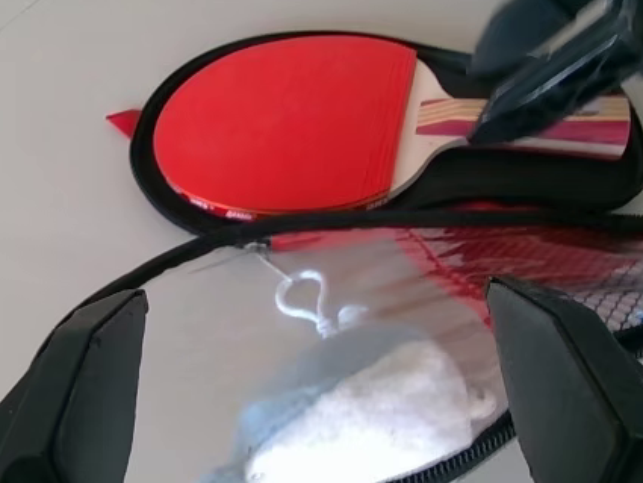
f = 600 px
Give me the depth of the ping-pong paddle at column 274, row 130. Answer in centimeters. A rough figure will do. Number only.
34
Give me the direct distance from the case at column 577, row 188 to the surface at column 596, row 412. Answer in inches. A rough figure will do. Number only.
10
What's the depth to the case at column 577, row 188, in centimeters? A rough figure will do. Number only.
30
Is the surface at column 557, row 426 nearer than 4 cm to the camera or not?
no
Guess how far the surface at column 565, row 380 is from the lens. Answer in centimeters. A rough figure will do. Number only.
9
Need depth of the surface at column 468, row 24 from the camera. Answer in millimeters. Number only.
418
